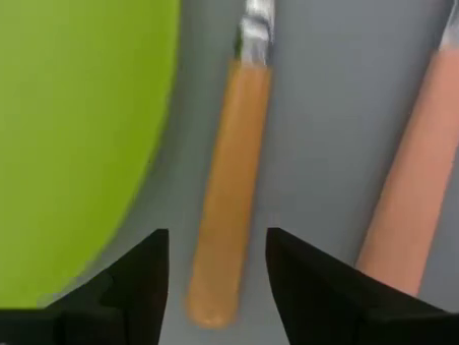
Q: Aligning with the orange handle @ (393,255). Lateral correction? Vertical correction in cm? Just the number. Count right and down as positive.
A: [5.7, 0.3]
